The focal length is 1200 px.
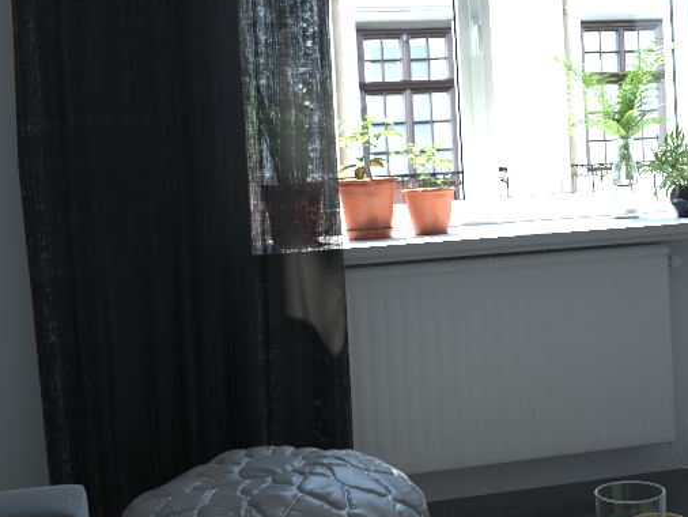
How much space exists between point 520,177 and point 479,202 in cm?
17

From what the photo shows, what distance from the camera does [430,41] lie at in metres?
3.79

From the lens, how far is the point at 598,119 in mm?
3720

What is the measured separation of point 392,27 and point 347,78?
0.22m

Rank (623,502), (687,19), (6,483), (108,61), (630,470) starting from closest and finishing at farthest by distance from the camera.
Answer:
(623,502), (108,61), (6,483), (630,470), (687,19)

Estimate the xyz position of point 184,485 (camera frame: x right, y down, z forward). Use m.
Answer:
(-0.33, 0.48, 2.61)

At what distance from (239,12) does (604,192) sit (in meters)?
1.47

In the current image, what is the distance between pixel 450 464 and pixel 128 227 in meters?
1.13

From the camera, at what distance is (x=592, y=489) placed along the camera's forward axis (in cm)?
351

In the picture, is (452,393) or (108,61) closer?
(108,61)

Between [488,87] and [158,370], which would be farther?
[488,87]

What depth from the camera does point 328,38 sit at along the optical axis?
3.15m

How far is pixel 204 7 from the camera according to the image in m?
3.07

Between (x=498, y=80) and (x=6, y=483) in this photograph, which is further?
(x=498, y=80)

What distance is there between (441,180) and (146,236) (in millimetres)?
948

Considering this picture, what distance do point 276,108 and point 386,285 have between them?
595 millimetres

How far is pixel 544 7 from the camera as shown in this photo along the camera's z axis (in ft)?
12.6

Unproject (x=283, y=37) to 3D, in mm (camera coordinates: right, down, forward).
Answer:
(-156, -572, 3106)

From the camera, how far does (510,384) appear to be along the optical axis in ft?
11.3

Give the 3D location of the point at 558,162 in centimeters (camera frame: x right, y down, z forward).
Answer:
(70, -32, 389)

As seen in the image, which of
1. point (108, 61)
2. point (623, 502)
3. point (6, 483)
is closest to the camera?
point (623, 502)

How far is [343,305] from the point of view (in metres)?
3.17

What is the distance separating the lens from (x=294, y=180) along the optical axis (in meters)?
3.14
